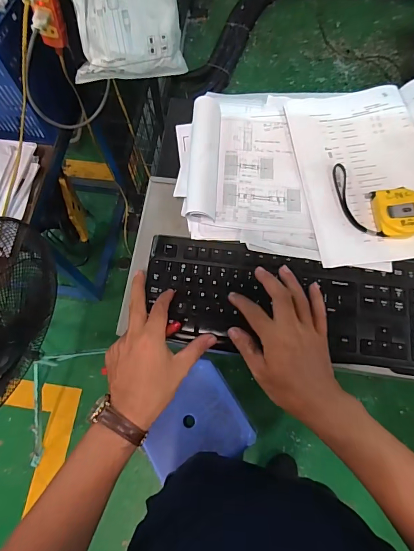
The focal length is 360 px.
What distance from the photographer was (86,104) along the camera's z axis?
1.04m

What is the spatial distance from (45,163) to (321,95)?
757 millimetres

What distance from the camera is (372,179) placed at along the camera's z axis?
0.55 metres

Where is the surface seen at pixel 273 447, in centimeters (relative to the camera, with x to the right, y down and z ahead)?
(25.7, 66.5, 141.6)

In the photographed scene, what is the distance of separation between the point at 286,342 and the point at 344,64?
2.49 meters

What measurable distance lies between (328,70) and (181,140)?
83.75 inches

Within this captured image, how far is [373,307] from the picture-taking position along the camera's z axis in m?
0.49

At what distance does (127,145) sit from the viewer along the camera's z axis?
131.0 centimetres

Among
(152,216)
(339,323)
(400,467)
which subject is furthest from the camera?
(152,216)

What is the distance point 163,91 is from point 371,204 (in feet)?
6.01

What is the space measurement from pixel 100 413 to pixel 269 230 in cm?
33.3

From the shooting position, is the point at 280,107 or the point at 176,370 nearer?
the point at 176,370

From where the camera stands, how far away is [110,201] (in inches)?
72.55

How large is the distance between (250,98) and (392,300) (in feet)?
1.38

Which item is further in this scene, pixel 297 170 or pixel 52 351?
pixel 52 351

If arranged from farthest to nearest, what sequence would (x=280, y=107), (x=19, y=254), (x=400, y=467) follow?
(x=19, y=254) → (x=280, y=107) → (x=400, y=467)

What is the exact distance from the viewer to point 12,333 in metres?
0.64

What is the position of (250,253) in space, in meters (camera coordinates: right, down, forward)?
(0.063, -0.033, 0.516)

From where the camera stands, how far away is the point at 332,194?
21.23 inches

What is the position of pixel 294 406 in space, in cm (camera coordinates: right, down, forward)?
(9.4, 14.1, 39.4)

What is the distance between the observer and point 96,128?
4.033 feet

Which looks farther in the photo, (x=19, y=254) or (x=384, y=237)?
(x=19, y=254)

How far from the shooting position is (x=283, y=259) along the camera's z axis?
510mm
